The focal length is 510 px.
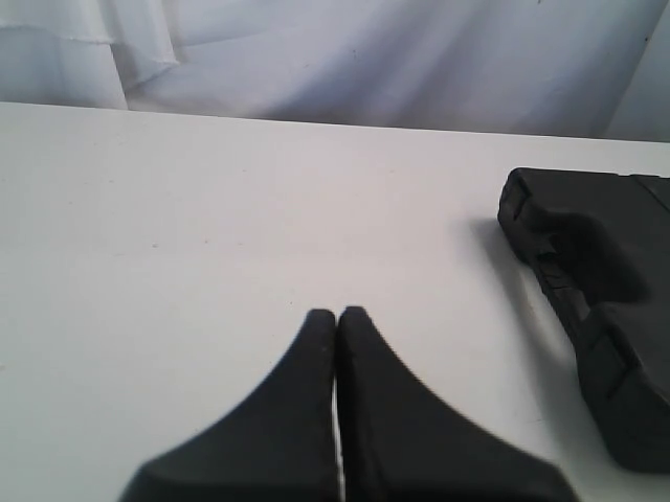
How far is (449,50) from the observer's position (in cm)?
82.8

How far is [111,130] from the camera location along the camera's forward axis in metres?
0.639

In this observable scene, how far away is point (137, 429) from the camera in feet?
0.979

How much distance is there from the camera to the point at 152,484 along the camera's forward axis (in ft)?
0.170

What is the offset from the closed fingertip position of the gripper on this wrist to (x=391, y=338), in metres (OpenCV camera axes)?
(0.039, 0.047, 0.247)

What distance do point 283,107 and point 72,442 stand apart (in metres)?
0.646

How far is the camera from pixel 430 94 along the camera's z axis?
871mm

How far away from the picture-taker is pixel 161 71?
2.712ft

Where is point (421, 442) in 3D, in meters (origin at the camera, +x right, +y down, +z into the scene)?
(0.011, 0.027, 0.064)

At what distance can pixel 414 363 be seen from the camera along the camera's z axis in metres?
0.349

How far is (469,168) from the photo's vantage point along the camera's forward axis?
1.962 ft

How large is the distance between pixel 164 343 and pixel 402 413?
312 mm

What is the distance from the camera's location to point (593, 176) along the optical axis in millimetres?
476

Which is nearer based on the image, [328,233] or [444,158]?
[328,233]

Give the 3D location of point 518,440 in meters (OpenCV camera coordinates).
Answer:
(0.109, 0.125, 0.305)

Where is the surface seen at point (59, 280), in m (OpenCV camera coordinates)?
(-0.212, 0.041, 0.402)

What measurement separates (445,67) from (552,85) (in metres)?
0.182

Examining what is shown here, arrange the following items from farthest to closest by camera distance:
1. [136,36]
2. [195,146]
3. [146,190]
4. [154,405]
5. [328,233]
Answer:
[136,36] → [195,146] → [146,190] → [328,233] → [154,405]

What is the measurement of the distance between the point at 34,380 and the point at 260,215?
0.231 m

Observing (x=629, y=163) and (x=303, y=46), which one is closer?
(x=629, y=163)

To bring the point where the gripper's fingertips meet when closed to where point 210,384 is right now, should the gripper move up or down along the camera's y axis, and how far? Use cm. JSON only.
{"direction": "down", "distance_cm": 6.7}

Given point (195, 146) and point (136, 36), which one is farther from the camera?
point (136, 36)

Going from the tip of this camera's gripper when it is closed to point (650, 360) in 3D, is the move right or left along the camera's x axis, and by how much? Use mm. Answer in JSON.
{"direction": "right", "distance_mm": 169}

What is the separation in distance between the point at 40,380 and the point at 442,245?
12.80 inches

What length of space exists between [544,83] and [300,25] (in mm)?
412

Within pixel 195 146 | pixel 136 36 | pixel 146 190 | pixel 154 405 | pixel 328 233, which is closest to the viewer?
pixel 154 405

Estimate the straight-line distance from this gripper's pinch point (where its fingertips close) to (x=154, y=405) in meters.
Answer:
0.234
